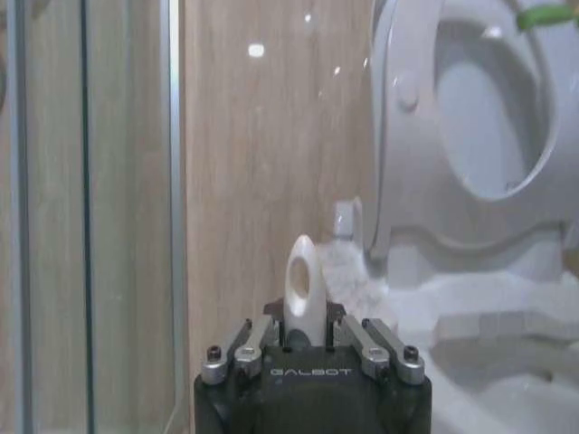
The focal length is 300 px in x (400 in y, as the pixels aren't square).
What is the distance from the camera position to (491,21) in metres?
0.54

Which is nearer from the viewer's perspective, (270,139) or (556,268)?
(556,268)

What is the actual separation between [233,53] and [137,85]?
9.43 inches

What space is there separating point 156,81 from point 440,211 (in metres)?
0.68

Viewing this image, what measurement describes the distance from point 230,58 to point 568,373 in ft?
2.76

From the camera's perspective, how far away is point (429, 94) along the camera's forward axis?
1.506ft

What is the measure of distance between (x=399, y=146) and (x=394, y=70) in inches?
3.62

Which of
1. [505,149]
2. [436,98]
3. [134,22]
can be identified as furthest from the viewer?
[134,22]

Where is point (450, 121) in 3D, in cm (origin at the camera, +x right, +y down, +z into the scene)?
(31.5, -14.4, 56.7)

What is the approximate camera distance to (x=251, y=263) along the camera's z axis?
0.72 metres

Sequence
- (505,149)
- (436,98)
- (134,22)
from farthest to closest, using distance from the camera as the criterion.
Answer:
(134,22) → (505,149) → (436,98)

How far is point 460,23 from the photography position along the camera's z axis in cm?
56.7

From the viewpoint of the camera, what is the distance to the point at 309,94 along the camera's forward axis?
755mm

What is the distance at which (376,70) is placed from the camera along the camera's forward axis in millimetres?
477

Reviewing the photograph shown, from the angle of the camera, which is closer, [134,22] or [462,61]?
[462,61]

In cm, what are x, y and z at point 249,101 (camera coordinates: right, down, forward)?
(-10.2, -22.6, 74.7)

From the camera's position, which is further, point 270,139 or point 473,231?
point 270,139

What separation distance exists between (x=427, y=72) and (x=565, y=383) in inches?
17.93

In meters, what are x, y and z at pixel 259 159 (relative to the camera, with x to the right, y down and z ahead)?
(-0.076, -0.115, 0.738)

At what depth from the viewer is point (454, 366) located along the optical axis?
514mm

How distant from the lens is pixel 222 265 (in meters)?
0.72

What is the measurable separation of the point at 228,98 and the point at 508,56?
60.2 centimetres

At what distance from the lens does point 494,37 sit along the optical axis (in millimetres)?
549
